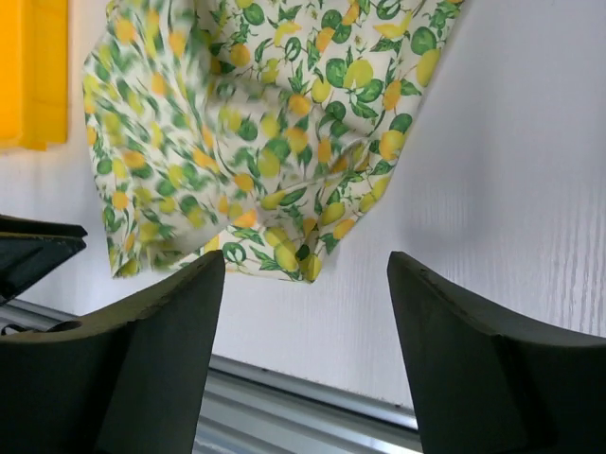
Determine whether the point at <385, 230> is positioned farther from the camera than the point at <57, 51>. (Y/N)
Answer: N.
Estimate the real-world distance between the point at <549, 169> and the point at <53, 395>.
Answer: 294 millimeters.
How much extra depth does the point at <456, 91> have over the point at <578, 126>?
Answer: 37 millimeters.
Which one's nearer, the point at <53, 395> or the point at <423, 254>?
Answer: The point at <53, 395>.
